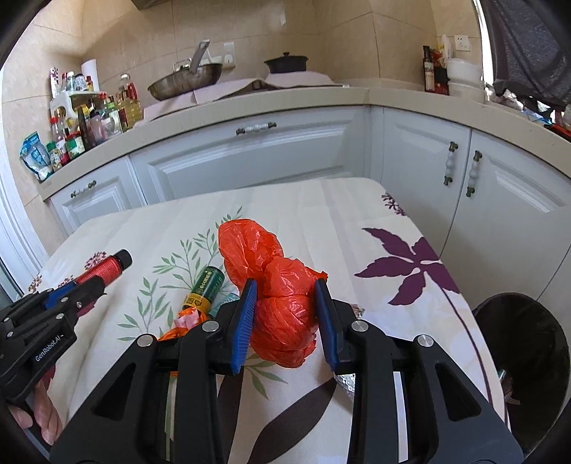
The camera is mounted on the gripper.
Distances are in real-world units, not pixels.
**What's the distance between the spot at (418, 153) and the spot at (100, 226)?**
86.3 centimetres

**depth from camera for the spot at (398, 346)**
6.8 centimetres

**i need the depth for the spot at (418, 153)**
52.9 centimetres

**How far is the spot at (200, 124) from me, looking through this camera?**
51.8 centimetres

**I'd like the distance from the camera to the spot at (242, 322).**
8.1 centimetres

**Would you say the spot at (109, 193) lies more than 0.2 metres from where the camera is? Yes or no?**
yes

